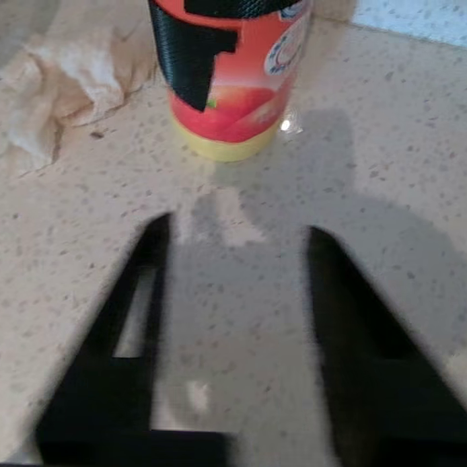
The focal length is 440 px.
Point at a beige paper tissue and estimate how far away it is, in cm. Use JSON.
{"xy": [76, 75], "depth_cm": 20.5}
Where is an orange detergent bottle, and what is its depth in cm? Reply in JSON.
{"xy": [229, 41], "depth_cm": 13.7}
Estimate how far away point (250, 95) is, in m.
0.160
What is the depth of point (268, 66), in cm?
14.9
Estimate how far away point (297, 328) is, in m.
0.182
